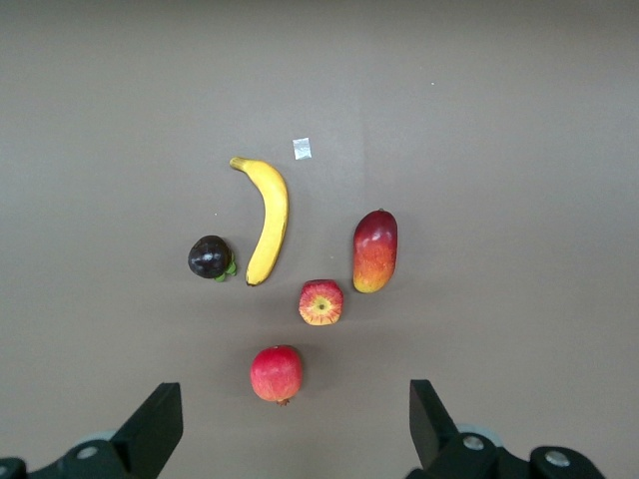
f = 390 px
- Along the hand's own axes, what displacement gets it to the banana?
A. right: 7.3 cm, down: 12.3 cm, forward: 40.2 cm
B. left: 7.3 cm, up: 12.3 cm, forward: 40.2 cm
C. right: 7.3 cm, up: 12.3 cm, forward: 40.2 cm
D. left: 7.3 cm, down: 12.3 cm, forward: 40.2 cm
- B
